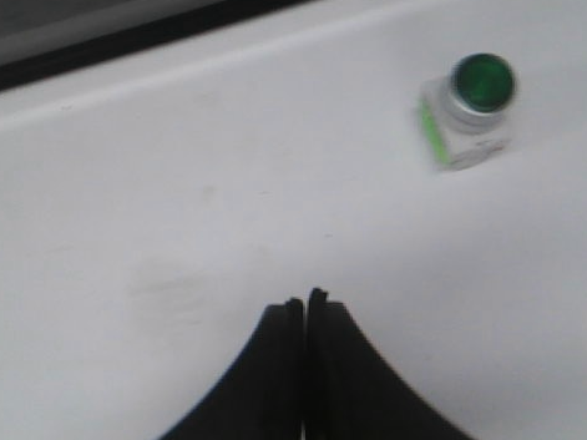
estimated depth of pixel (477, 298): 30.9 centimetres
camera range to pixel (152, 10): 30.6 centimetres
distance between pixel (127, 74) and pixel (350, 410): 29.4 centimetres
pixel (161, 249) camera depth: 31.7 centimetres
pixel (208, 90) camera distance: 33.4 centimetres
